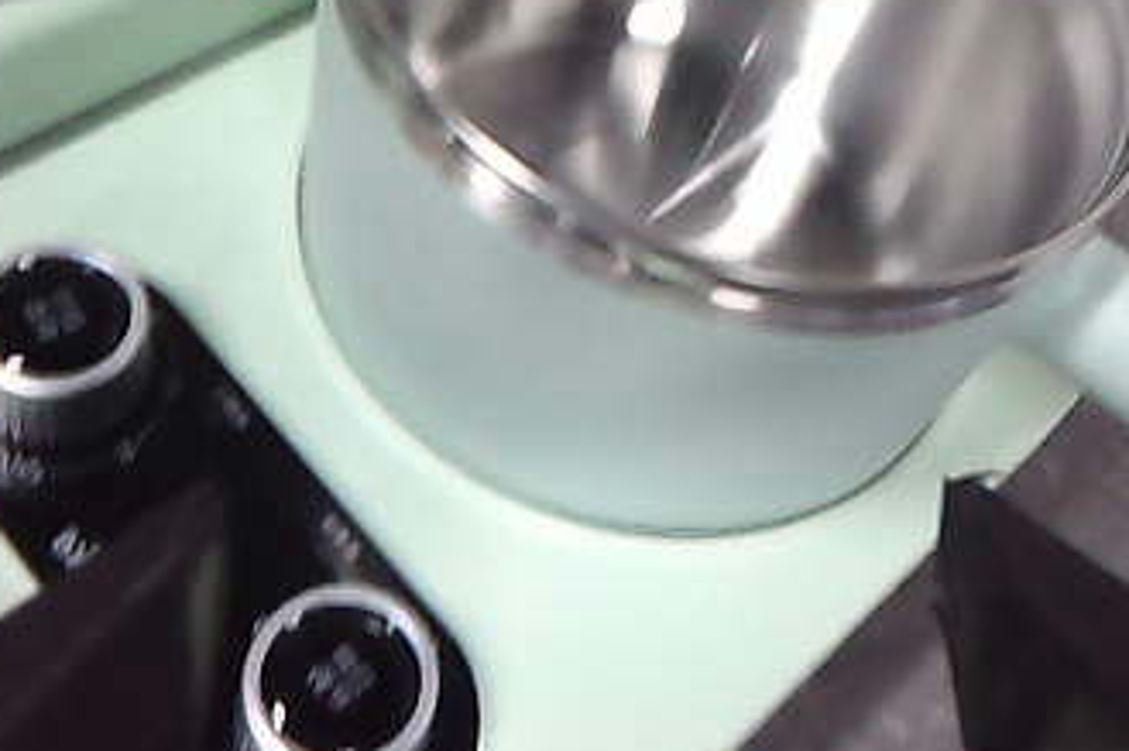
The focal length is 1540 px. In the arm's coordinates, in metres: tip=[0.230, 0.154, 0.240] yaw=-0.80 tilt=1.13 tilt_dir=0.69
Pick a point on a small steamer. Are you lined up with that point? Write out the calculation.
Small steamer: at (657, 348)
Where the gripper would land, going straight down: below the picture
Gap right in the picture ≈ 0.028 m
Gap up in the picture ≈ 0.089 m
Picture right, in the arm's axes = (cos(yaw), sin(yaw)) = (cos(-0.80), sin(-0.80)) = (0.697, -0.717)
Picture up, in the arm's axes = (-sin(yaw), cos(yaw)) = (0.717, 0.697)
Move = gap right × picture right + gap up × picture up = 0.028 × (0.697, -0.717) + 0.089 × (0.717, 0.697) = (0.083, 0.042) m
New position = tip + move = (0.230, 0.154) + (0.083, 0.042) = (0.313, 0.196) m
Distance to move = √(0.083² + 0.042²) = 0.093 m
Lined up (within 0.02 m)? 0.093 ≥ 0.02, so no
